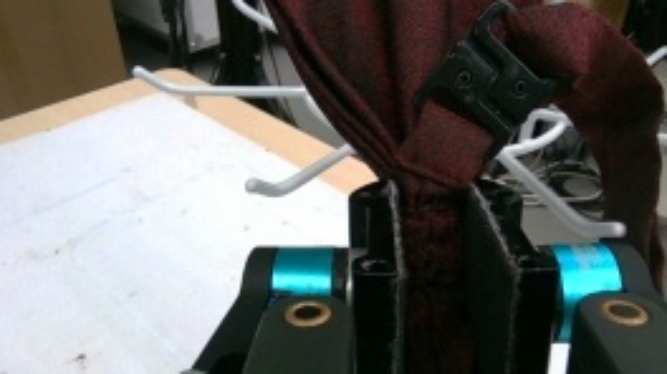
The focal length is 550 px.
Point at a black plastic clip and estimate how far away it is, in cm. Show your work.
Position in the image: (483, 84)
Edges: (454, 46), (530, 110)
Span in the image = sqrt((530 - 454)^2 + (110 - 46)^2) = 99 px
True span: about 1.9 cm
Distance = focal length * true span / span in the image = 550 * 1.9 / 99 = 10.6 cm
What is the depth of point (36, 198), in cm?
47.8
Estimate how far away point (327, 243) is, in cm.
44.3
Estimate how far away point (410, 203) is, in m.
0.112
